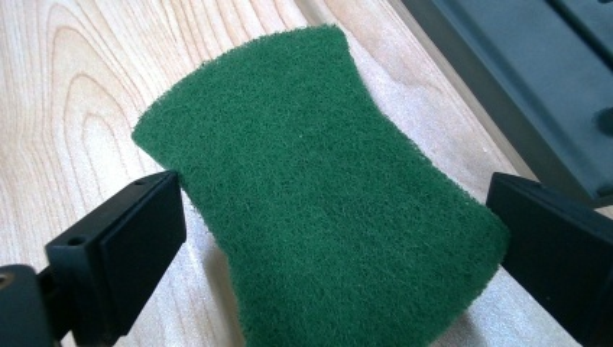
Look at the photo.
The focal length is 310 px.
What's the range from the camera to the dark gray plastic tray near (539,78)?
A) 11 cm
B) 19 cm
A) 11 cm
